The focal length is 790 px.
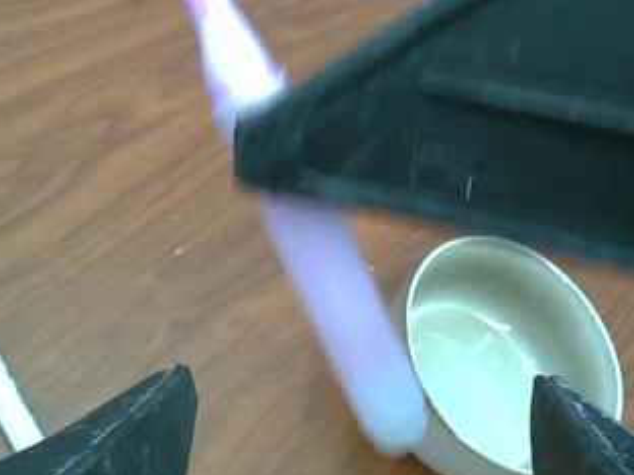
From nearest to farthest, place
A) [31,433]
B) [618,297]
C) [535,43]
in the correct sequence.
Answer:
[535,43] → [31,433] → [618,297]

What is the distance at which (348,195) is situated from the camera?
0.459 ft

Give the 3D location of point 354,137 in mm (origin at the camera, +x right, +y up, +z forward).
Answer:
(7, 17, 138)

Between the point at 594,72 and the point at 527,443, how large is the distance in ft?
1.214

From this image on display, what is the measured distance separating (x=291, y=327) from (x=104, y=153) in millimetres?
142

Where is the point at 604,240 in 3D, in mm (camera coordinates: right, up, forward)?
(49, 0, 131)

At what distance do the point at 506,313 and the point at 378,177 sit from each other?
371 mm

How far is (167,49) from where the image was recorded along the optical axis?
0.518 metres

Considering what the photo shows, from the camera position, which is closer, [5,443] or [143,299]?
[5,443]

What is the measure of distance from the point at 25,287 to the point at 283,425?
0.143 m

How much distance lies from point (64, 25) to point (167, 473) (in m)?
0.416

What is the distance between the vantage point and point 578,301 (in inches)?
18.23

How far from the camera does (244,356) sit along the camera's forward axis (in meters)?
0.424

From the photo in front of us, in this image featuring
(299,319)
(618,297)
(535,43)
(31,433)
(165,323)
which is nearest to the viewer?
(535,43)

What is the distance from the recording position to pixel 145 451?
0.399 feet

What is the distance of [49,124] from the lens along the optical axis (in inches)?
17.77

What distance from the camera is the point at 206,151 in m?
0.487

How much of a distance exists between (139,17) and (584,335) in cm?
34.3

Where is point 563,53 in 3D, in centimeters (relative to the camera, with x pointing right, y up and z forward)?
(4.1, 3.1, 12.9)

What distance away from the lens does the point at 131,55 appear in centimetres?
50.2

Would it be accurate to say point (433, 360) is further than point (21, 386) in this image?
Yes

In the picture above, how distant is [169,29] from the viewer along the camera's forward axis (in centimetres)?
52.8

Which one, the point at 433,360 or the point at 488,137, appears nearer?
the point at 488,137
